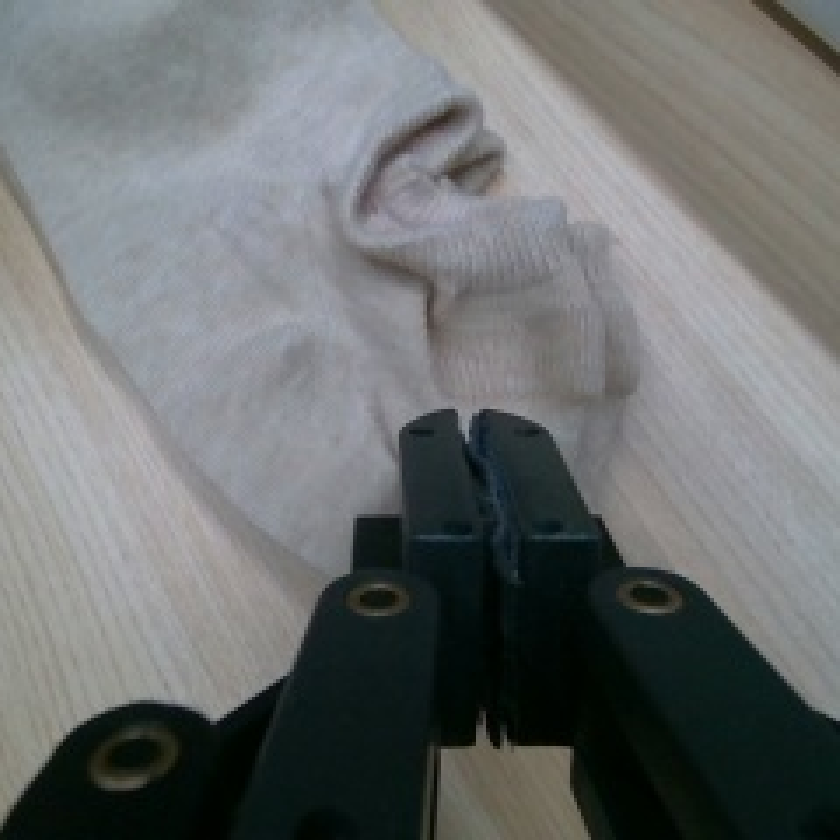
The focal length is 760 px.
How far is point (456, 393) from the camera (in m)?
0.122
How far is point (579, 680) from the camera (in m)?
0.069
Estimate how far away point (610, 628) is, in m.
0.061
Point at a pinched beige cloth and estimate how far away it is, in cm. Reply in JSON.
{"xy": [320, 295], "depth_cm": 13.2}
